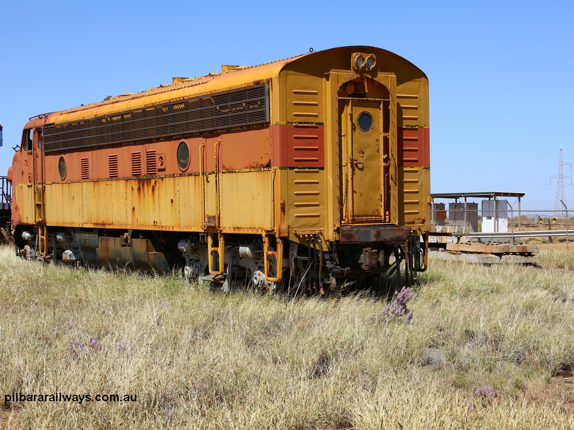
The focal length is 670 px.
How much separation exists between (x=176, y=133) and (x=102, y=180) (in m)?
2.92

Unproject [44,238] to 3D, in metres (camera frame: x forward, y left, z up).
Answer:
(16.05, 5.81, -0.57)

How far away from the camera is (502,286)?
11.9 metres

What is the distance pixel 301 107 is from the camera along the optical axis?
9679mm

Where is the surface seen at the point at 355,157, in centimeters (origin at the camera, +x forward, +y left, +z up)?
(991, -101, 85)

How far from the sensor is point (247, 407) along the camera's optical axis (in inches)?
206

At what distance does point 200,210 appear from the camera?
438 inches

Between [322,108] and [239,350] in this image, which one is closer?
[239,350]

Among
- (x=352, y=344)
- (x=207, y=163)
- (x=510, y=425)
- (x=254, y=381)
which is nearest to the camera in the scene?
(x=510, y=425)

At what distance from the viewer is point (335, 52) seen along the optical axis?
9.92 metres

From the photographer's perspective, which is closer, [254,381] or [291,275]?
[254,381]

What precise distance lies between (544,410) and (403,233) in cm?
509

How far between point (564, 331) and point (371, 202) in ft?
10.8

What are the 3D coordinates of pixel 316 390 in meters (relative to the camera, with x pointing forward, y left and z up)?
(5.60, -0.25, -1.47)

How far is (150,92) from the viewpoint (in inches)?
512

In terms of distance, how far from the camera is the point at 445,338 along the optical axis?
8076 millimetres

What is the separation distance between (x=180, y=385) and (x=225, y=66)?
24.6 ft

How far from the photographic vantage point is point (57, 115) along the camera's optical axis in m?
15.5

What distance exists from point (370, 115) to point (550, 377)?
4.85 meters

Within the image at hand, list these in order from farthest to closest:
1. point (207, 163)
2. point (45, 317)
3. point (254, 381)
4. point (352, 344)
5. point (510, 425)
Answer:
point (207, 163), point (45, 317), point (352, 344), point (254, 381), point (510, 425)

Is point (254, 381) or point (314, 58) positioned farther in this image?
point (314, 58)

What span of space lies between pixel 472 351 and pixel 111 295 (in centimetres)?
591

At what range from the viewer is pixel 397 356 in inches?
269
